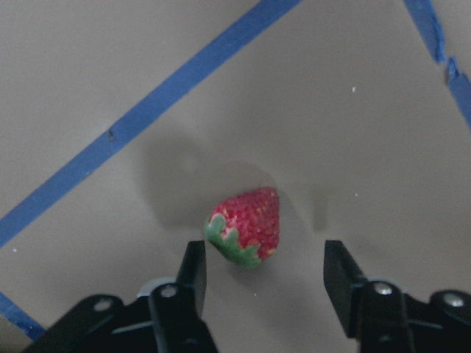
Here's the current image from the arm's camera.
Input: What's the planar correction from the current tool axis to the red strawberry at [243, 226]? Use mm. No need to be exact. Answer in JSON. Use signs: + is left and up.
Output: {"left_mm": 10, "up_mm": 22}
